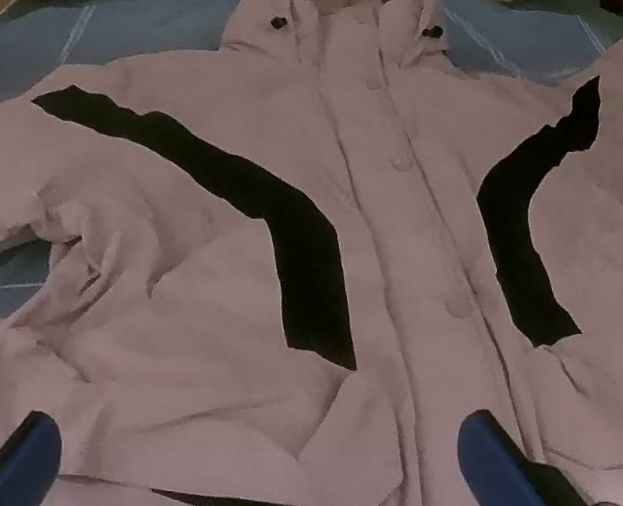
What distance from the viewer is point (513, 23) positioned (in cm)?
75.2

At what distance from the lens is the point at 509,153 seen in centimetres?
43.4

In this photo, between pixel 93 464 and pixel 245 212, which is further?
pixel 245 212

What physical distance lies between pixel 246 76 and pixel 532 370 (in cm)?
37.7

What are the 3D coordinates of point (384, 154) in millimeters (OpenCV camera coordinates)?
(64, -86, 416)

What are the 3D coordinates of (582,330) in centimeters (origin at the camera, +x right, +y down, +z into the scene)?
(17.8, 4.7, 28.0)

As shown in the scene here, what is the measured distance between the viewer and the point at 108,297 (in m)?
0.26

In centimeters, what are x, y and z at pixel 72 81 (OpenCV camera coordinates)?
(-23.6, -17.7, 42.7)

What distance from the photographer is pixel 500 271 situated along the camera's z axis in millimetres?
322

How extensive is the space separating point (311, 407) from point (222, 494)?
0.195 feet

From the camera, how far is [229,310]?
273 mm

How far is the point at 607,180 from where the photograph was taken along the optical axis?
408 mm

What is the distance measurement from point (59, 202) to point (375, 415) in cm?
24.7

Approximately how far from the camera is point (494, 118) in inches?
18.62

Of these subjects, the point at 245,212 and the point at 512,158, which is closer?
the point at 245,212

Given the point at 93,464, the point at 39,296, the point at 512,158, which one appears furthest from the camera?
the point at 512,158

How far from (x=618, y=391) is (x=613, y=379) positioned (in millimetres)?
12

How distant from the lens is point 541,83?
0.60m

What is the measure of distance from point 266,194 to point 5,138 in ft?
0.82

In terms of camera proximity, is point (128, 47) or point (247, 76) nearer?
point (247, 76)

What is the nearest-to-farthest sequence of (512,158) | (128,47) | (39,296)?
(39,296), (512,158), (128,47)

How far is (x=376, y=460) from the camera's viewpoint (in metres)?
0.21

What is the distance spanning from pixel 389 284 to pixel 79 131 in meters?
0.28
